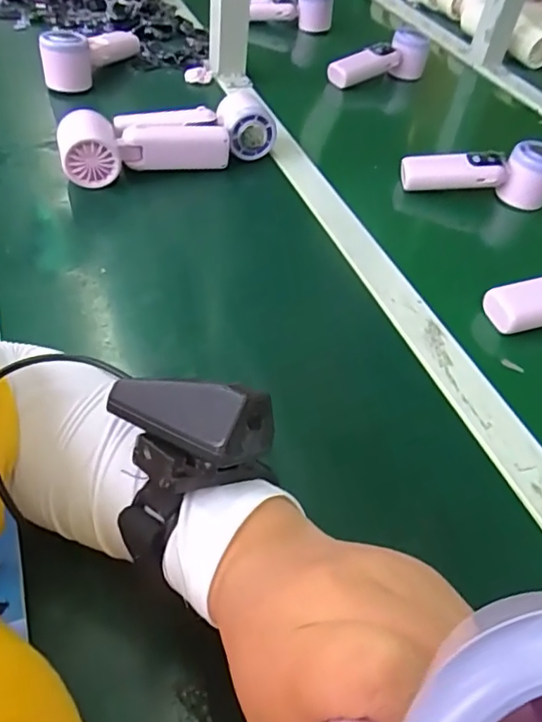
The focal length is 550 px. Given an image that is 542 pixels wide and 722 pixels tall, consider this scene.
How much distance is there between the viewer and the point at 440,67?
1022 mm

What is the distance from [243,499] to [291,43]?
3.022 ft

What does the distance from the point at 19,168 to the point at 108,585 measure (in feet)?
1.46

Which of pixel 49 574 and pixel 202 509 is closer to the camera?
pixel 202 509

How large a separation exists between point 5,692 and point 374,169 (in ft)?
3.10

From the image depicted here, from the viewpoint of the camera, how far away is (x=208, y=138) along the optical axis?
0.56m

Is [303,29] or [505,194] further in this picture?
[303,29]

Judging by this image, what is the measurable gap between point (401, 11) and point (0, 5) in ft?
2.46

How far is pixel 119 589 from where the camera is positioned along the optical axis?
312 mm

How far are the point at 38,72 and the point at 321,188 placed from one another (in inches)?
15.92

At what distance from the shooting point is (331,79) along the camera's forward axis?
79.3 cm

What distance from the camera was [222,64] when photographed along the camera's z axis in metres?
0.74

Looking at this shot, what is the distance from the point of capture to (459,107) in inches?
37.10

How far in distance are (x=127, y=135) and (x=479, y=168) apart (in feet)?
1.20

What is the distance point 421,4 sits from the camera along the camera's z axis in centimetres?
106.1

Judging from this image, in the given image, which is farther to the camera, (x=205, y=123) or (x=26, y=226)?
(x=205, y=123)

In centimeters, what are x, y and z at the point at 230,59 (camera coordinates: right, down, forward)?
(-5.4, -40.1, 73.4)

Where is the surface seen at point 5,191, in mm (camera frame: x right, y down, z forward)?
(-262, -168, 544)

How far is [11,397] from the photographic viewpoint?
0.26 metres

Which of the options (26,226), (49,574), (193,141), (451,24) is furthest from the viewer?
(451,24)

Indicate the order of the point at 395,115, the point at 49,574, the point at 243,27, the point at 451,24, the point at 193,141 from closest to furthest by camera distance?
the point at 49,574 → the point at 193,141 → the point at 243,27 → the point at 395,115 → the point at 451,24

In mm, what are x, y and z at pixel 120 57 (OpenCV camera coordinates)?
(-202, -409, 743)

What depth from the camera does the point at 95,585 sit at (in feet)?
1.02
